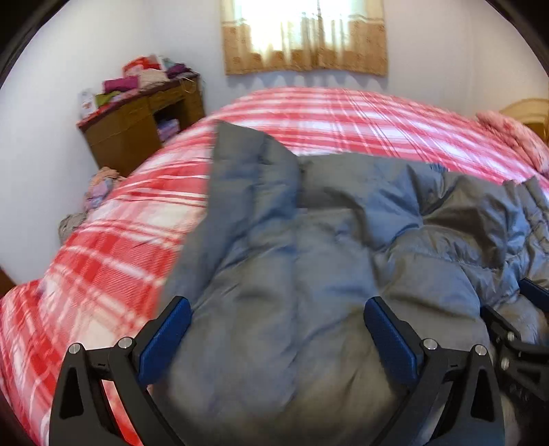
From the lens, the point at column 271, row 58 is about 56 inches away.
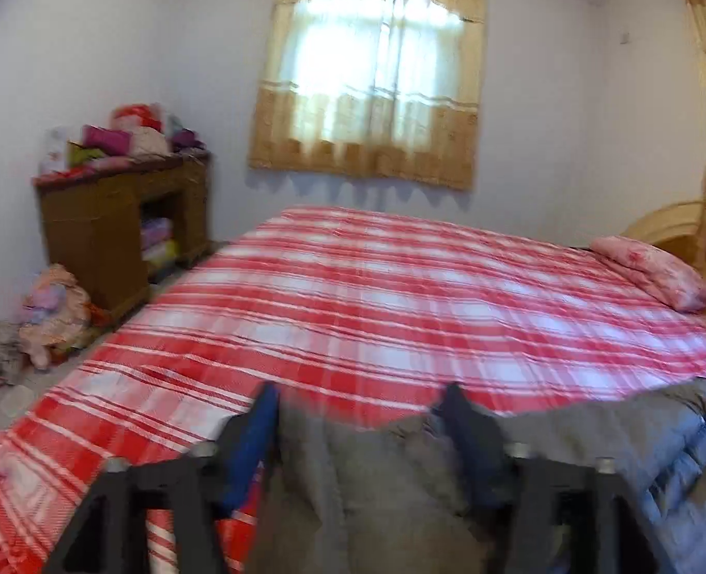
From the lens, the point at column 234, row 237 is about 90 inches away.
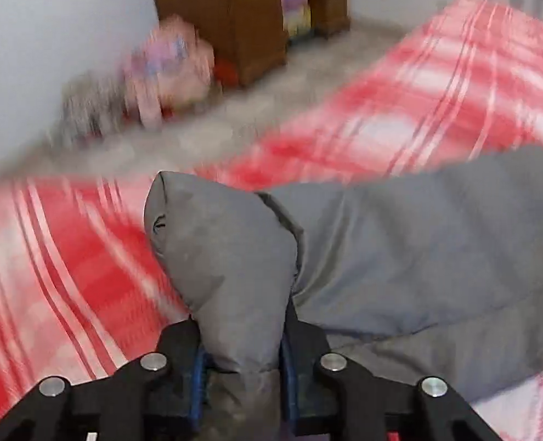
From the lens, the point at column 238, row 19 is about 49 inches away.
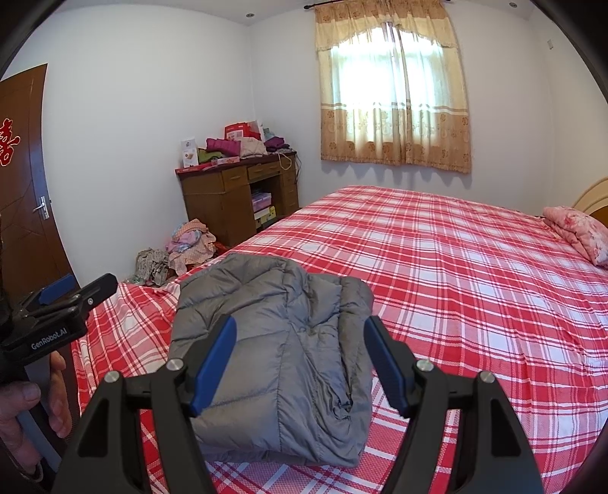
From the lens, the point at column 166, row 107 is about 59 inches away.
